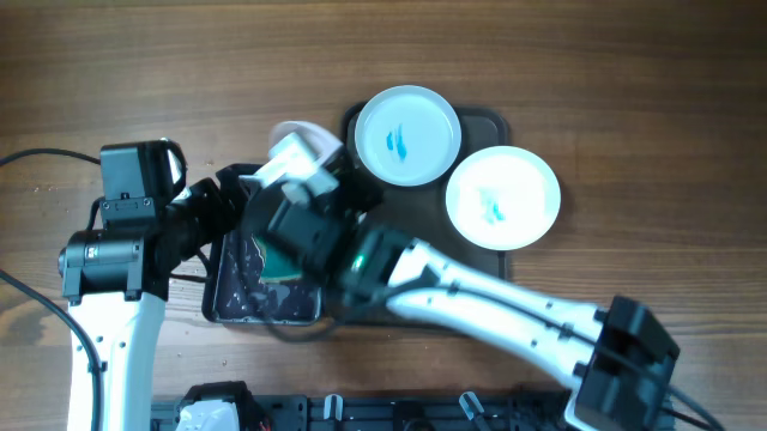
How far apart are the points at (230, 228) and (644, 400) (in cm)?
45.2
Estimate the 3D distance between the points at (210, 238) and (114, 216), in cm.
14.0
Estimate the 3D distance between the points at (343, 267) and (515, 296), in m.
0.16
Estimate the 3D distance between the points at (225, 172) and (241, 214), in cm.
5.3
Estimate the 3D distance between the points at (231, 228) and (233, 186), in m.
0.05
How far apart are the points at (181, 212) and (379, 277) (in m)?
0.23
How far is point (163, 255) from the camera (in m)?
0.48
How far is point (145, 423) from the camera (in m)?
0.44
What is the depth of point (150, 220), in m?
0.51
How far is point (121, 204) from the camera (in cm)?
50.6
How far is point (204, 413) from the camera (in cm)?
64.6
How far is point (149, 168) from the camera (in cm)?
52.1
